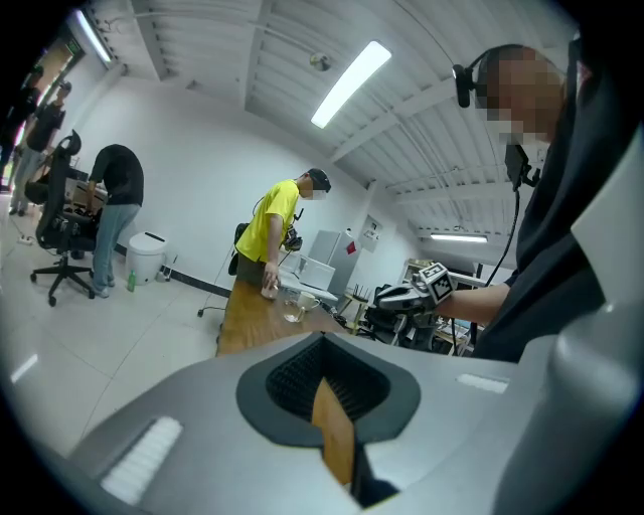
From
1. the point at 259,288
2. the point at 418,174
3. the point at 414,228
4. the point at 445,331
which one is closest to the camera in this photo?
the point at 259,288

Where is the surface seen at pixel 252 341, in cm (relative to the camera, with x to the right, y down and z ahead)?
(-20.6, 25.7, 39.7)

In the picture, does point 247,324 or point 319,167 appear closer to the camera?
point 247,324

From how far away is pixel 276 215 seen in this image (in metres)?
0.834

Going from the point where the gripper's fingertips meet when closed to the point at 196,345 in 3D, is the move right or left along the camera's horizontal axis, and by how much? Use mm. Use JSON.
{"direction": "left", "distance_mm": 1066}

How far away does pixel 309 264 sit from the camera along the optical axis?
142.9 centimetres

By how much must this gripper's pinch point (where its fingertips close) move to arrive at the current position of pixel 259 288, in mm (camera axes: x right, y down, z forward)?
(-393, 148, 785)

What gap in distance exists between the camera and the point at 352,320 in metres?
2.822

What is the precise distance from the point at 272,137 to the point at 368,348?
2.761 m

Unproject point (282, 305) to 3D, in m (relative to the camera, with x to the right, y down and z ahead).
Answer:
(-0.210, 0.268, 0.785)

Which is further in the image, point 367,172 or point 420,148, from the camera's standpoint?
point 367,172

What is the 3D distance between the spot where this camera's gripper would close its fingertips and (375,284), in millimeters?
3303

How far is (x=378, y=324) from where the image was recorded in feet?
8.274

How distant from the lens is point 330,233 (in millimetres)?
2167

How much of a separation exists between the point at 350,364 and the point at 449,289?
1.219 feet

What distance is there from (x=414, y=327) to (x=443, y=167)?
2292 millimetres

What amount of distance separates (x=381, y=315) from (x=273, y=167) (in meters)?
3.184

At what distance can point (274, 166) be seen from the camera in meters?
2.033

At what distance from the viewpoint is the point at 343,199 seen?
103.52 inches

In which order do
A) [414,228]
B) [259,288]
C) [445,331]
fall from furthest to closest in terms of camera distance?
[414,228] > [445,331] > [259,288]

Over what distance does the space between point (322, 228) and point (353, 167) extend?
138.8cm

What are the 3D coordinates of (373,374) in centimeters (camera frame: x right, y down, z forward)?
(2.7, 6.1, 6.3)

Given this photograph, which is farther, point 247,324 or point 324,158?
point 324,158

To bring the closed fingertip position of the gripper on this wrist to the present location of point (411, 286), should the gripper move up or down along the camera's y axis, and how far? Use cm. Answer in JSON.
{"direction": "down", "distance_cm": 3.0}

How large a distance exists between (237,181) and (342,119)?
169.5cm

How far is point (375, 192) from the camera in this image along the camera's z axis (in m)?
2.722

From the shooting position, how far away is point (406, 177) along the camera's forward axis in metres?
2.288
